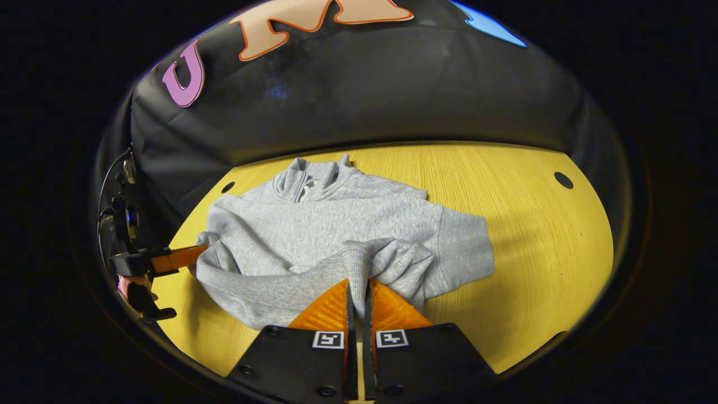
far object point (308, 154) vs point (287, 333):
point (308, 154)
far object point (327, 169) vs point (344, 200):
point (327, 169)
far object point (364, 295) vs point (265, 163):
point (265, 163)
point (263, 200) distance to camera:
0.31 m
